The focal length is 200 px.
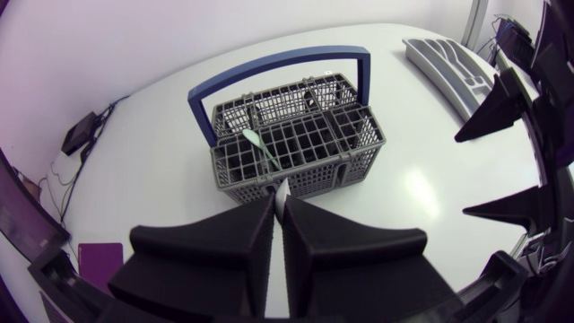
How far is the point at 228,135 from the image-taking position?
10.59 inches

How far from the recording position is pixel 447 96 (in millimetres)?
381

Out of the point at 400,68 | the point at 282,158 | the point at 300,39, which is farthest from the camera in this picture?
the point at 300,39

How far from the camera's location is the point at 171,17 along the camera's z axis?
0.490 meters

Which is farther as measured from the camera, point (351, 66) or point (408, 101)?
point (351, 66)

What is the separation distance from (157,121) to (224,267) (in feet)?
1.921

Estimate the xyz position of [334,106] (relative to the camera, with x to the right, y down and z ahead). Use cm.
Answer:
(7.6, -5.5, 26.8)

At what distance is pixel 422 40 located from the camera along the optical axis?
1.505 feet

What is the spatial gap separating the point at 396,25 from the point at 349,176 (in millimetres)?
762

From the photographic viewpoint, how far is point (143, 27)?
47.4cm

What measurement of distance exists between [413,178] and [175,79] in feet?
2.425

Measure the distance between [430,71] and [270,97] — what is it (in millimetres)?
459

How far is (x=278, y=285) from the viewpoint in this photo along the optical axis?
0.837 feet

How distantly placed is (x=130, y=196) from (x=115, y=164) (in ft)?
0.502

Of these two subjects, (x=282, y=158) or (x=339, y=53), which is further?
(x=282, y=158)

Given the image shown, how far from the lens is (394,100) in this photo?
415 mm

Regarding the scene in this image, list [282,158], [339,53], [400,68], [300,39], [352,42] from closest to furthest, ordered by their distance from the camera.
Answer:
[339,53], [282,158], [400,68], [352,42], [300,39]

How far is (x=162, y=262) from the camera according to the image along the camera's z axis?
3.8 cm

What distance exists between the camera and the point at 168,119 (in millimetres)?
501

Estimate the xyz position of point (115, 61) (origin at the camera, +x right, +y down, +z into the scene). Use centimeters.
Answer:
(-60.0, -31.2, 51.7)

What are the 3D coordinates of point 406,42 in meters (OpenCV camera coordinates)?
(0.379, -0.307, 0.456)

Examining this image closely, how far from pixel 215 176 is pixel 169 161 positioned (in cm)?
25.5

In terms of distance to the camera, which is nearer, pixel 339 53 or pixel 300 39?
pixel 339 53
